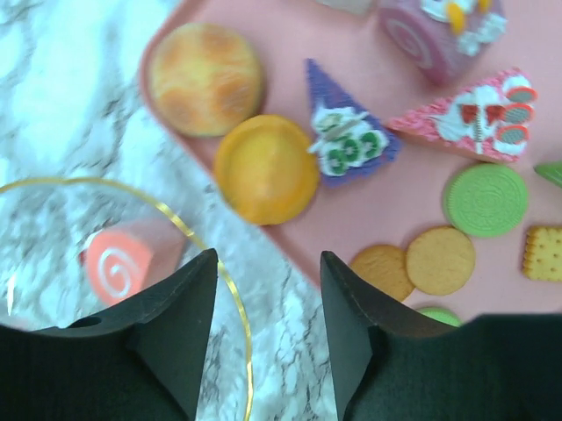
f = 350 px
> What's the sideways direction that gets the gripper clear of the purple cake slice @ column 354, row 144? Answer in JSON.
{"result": "left"}
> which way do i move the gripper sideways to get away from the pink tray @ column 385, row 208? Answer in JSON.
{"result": "left"}
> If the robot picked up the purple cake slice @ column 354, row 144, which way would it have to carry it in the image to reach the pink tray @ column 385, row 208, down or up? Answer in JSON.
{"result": "down"}
